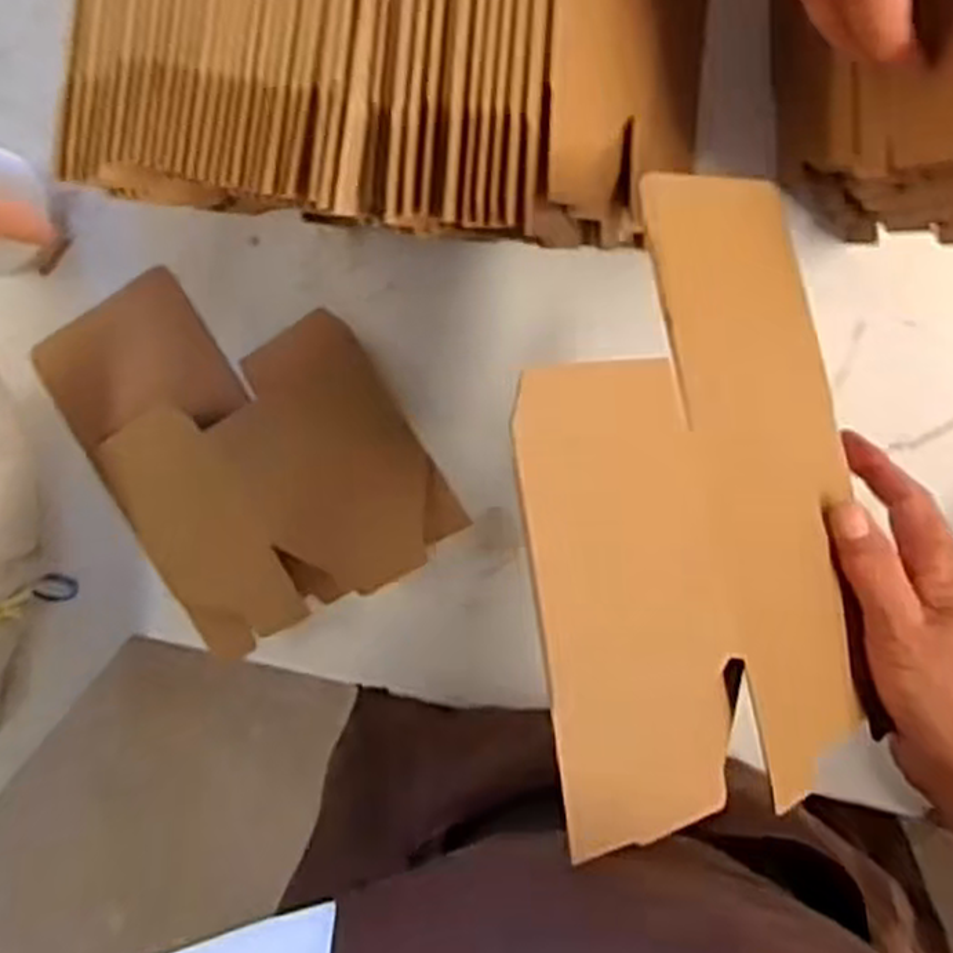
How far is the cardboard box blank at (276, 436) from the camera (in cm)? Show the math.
Edge pixels: (157, 266), (356, 596)
Actual size: about 24.5 cm
Apparent size = sqrt((356 - 157)^2 + (596 - 266)^2) = 385 px
Focal length: about 1010 px
Distance from the camera = focal length * actual size / apparent size = 1010 * 24.5 / 385 = 64.3 cm
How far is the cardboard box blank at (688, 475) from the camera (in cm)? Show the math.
Edge pixels: (683, 173), (777, 811)
Actual size: about 25.5 cm
Apparent size = sqrt((777 - 683)^2 + (811 - 173)^2) = 645 px
Distance from the camera = focal length * actual size / apparent size = 1010 * 25.5 / 645 = 39.9 cm
